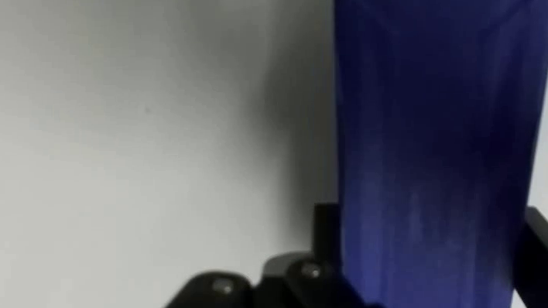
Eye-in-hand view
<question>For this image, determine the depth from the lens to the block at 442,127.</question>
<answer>5.4 in.</answer>
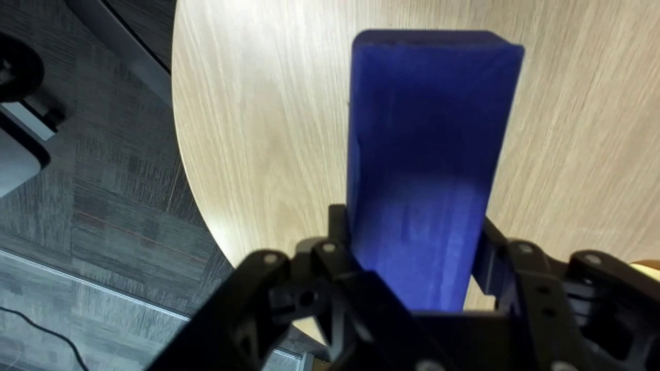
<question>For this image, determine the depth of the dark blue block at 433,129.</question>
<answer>4.8 in.</answer>
